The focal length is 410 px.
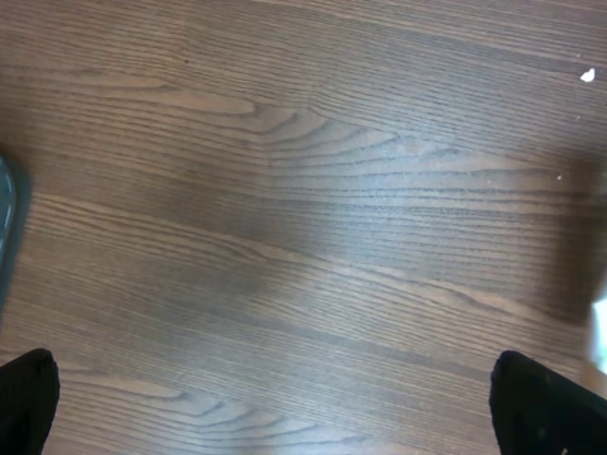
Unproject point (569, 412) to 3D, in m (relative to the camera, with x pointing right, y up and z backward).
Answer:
(0.044, -0.031, -0.072)

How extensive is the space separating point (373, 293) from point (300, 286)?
0.225 feet

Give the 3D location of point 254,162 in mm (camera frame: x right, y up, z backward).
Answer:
(-45, 60, -376)

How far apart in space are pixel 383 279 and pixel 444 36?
0.223m

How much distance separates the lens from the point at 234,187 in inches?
14.89

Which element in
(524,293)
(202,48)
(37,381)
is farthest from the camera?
(524,293)

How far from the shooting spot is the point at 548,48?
0.371 metres

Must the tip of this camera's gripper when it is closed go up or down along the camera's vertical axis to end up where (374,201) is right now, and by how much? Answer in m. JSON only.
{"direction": "up", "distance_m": 0.058}

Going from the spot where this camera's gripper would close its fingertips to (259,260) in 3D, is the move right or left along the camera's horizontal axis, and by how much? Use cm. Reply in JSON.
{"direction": "left", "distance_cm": 3.3}

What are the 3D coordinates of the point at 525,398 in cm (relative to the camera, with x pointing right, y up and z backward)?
(4.2, -3.2, -8.0)

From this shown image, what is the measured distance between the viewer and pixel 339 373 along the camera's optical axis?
39.6 centimetres

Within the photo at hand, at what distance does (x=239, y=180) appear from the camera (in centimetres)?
37.8

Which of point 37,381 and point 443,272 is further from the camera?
point 443,272

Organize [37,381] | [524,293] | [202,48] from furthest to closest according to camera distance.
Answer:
[524,293]
[202,48]
[37,381]

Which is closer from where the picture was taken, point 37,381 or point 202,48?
point 37,381

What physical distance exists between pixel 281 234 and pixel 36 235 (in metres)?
0.241

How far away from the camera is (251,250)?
0.384m

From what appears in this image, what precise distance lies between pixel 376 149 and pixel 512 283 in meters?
0.175

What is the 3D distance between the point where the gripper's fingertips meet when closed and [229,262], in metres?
0.296

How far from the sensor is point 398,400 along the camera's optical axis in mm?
400

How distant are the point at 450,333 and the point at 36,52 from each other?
1.541 feet

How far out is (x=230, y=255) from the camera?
15.12 inches

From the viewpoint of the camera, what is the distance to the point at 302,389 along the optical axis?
1.304 feet

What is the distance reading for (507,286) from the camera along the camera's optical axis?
1.280 ft

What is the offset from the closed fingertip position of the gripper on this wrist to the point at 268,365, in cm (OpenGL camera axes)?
(-2.5, -10.0, -30.0)

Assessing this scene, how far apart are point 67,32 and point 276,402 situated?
0.403m
